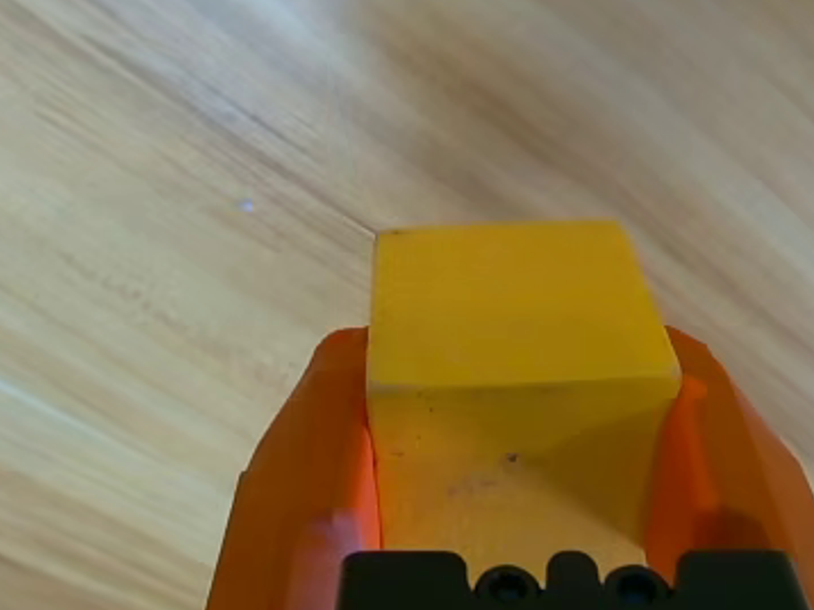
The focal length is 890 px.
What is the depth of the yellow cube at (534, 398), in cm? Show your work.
Physical size ~ 4.1 cm
Endpoints: (369, 404), (673, 394)
Apparent size = sqrt((673 - 369)**2 + (404 - 394)**2) = 304 px
Distance = focal length * physical size / apparent size = 890 * 4.1 / 304 = 12.0 cm
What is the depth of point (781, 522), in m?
0.098
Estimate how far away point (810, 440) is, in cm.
26.1
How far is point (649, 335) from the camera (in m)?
0.124
